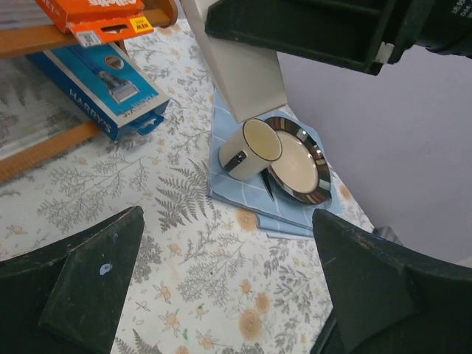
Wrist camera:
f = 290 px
> Are both of these false from the camera's view: 'the blue pack seen at (99, 77) is left of the gripper' and 'the gripper is right of the blue pack seen at (99, 77)'?
no
> Measuring in pixels up from the bottom edge of the photo, is the blue pack seen at (99, 77) at a lesser height than the orange pack seen at (97, 22)?
yes
